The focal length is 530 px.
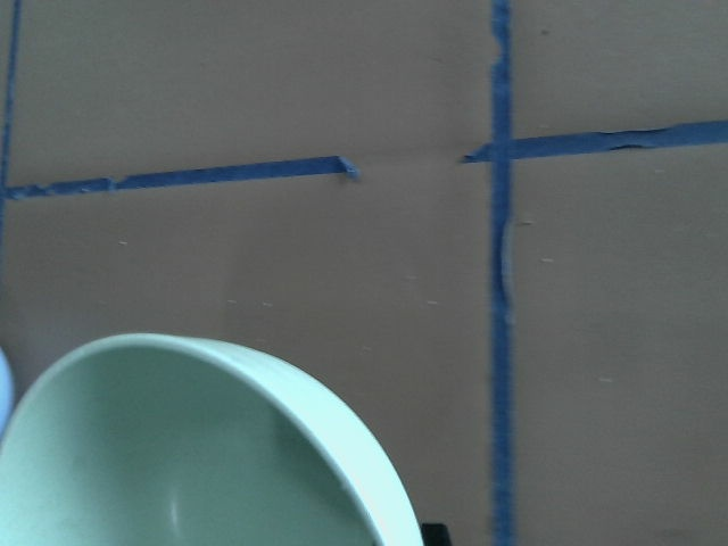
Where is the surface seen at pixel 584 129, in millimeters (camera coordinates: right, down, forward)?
(103, -67, 248)

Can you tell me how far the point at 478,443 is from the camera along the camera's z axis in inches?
10.01

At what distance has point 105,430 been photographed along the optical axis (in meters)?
0.193

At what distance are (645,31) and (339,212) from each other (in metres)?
0.171

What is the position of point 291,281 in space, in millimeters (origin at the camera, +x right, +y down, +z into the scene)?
(-43, 6, 304)

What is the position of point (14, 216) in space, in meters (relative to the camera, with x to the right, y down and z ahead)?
(-0.274, -0.043, 0.409)

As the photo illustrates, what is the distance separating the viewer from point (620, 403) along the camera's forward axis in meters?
0.232

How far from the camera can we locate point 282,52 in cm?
32.0

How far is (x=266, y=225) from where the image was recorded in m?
0.314

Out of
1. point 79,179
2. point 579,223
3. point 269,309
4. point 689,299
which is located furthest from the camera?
point 79,179

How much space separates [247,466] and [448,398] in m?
0.108

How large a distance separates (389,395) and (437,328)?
4.4cm

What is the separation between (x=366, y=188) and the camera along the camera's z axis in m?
0.290

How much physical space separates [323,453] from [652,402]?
15.6 centimetres

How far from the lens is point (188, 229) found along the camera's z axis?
33.8 centimetres

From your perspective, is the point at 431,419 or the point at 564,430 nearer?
the point at 564,430

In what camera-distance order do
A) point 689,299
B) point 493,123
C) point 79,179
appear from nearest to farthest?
point 689,299 → point 493,123 → point 79,179

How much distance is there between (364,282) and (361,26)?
147mm

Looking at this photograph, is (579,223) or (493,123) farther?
(493,123)

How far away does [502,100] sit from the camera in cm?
26.4

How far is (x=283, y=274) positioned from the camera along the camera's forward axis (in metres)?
0.306

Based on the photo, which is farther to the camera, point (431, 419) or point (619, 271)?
point (431, 419)
